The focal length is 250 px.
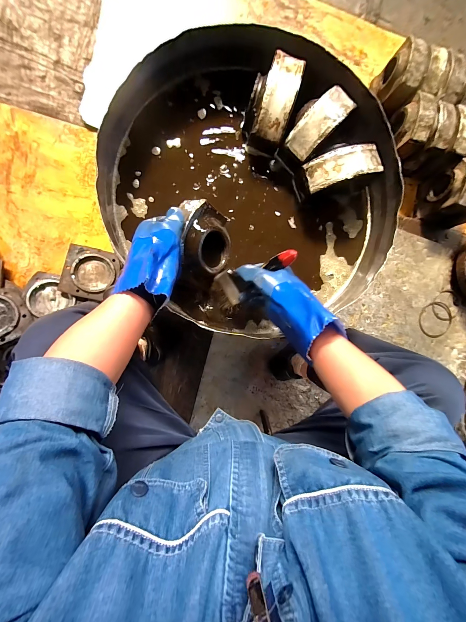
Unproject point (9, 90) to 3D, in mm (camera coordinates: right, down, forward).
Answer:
(-696, -687, 786)

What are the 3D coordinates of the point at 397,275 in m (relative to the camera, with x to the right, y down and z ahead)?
(0.589, -0.127, 0.903)

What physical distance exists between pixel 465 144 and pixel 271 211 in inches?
29.89

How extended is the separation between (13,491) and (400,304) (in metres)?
1.081

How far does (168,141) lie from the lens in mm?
518

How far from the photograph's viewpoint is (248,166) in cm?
54.1

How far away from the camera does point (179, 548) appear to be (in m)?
0.201

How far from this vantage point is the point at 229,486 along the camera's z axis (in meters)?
0.239

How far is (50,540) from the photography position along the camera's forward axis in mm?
173

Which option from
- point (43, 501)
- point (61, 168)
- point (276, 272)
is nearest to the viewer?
point (43, 501)

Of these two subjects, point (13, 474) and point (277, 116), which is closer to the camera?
point (13, 474)

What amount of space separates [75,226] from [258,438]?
840mm

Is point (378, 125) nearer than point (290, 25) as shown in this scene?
Yes

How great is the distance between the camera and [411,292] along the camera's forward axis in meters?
0.925

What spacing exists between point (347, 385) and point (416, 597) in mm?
196

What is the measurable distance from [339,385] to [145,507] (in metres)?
0.261

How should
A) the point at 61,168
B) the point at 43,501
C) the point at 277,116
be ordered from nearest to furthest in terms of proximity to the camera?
the point at 43,501, the point at 277,116, the point at 61,168

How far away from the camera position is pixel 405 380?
0.404m

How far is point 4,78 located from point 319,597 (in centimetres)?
133.8

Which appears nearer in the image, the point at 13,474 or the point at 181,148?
the point at 13,474

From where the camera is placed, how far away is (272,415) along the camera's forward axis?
87.1 cm

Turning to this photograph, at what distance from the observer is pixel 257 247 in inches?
21.59

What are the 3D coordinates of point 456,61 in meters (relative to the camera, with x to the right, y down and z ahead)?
(0.704, -0.786, 0.797)
